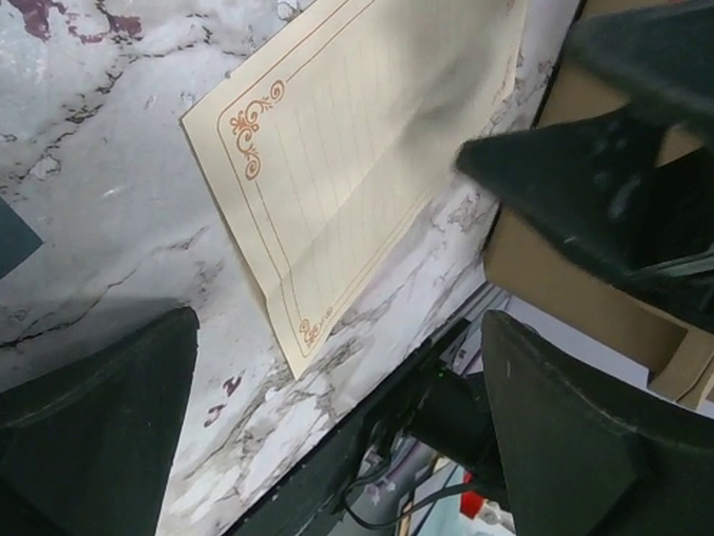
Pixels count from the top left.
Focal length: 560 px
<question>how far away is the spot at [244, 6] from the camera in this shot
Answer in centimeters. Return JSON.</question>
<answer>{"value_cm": 11.9}</answer>
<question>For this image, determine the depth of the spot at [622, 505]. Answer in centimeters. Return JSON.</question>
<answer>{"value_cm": 6.9}</answer>
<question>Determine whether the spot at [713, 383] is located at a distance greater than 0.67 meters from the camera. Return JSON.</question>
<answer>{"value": false}</answer>
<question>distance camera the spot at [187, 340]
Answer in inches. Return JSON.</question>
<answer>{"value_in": 5.5}</answer>
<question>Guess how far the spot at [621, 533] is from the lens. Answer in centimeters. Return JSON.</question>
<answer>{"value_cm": 7.0}</answer>
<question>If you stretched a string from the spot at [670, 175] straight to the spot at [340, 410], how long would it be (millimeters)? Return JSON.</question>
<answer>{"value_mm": 204}</answer>
